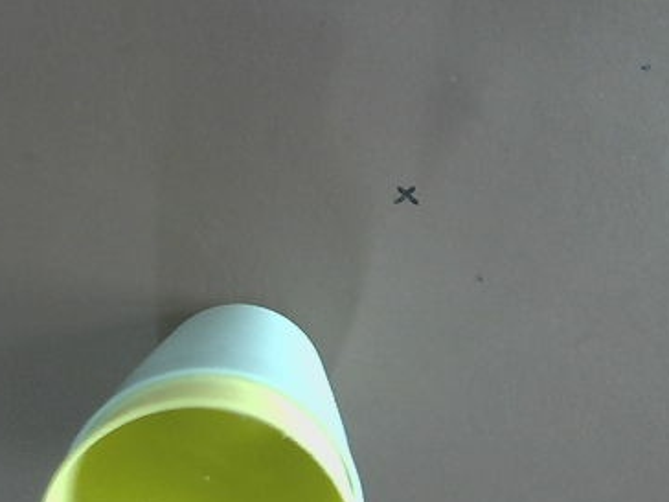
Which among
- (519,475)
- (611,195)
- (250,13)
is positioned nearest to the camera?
(250,13)

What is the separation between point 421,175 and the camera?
0.920ft

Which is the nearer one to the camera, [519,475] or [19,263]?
[19,263]

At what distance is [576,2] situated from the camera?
269 mm

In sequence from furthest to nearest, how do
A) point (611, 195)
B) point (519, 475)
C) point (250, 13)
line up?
point (519, 475) > point (611, 195) > point (250, 13)

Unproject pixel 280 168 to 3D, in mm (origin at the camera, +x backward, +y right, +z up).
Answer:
(-278, -18, 27)

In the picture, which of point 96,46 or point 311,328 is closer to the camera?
point 96,46

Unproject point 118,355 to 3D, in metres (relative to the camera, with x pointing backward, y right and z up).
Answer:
(-0.290, -0.074, -0.036)

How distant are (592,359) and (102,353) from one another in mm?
167

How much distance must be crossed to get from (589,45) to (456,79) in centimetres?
4.3

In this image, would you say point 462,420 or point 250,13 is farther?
point 462,420

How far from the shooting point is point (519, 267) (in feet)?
0.951

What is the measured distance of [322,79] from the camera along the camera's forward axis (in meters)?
0.271

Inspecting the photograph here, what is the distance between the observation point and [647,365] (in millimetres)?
300

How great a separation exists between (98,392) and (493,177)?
153 millimetres

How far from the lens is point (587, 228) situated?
288mm

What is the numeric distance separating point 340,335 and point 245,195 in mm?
58

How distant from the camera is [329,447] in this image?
198 mm

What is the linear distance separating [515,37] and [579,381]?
11.9 cm

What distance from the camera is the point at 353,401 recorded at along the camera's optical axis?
0.980 ft

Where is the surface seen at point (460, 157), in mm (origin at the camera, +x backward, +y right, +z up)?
(-280, 41, 31)

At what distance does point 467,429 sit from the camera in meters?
0.303

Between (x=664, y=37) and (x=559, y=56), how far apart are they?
33 mm
